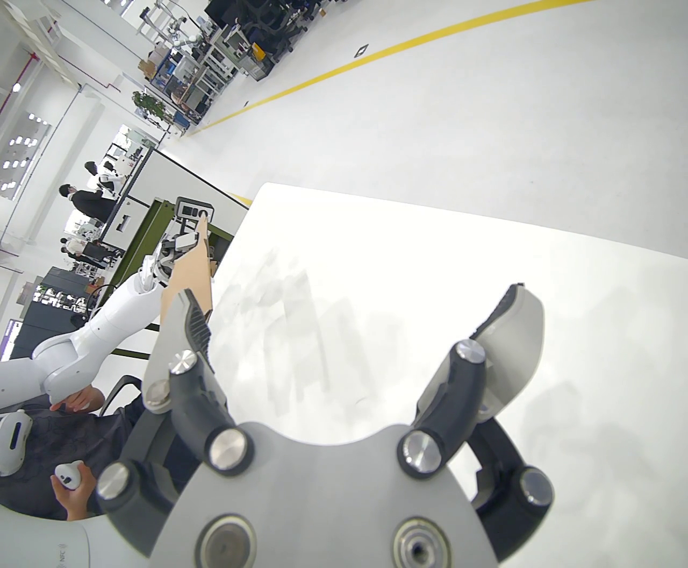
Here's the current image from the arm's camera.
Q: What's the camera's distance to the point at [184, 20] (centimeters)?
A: roughly 319.9 centimeters
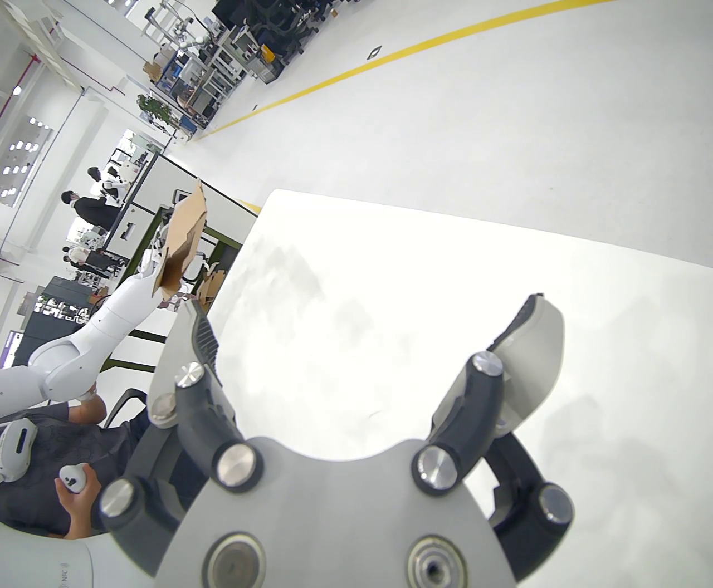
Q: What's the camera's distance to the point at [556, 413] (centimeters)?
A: roughly 22.8 centimeters
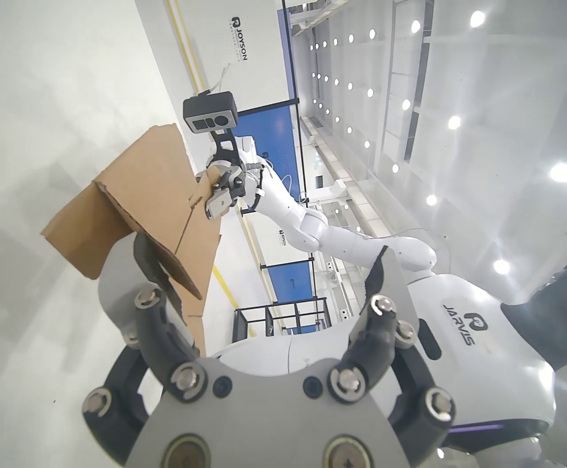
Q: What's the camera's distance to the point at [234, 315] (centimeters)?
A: roughly 253.6 centimeters
